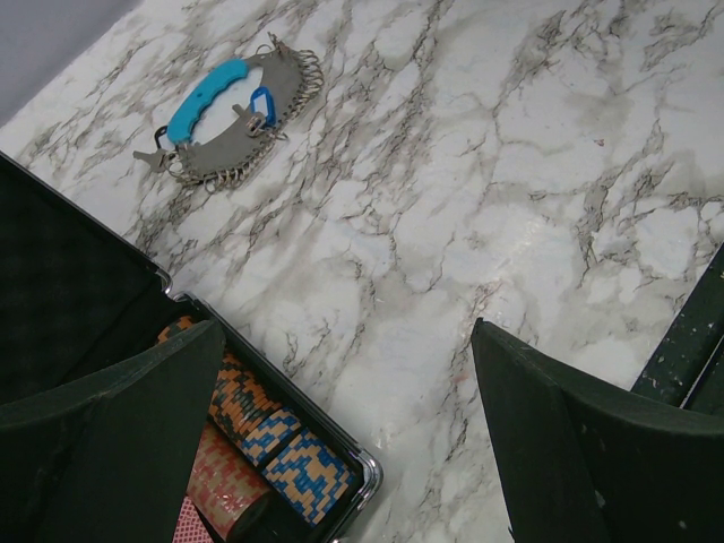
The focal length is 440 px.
The estimated depth of the point at (453, 371) from the camera is 12 in.
When the point at (70, 484) and the point at (39, 37) are compared by distance to the camera, the closer is the point at (70, 484).
From the viewpoint of this photo, the point at (634, 229) is 13 in away.
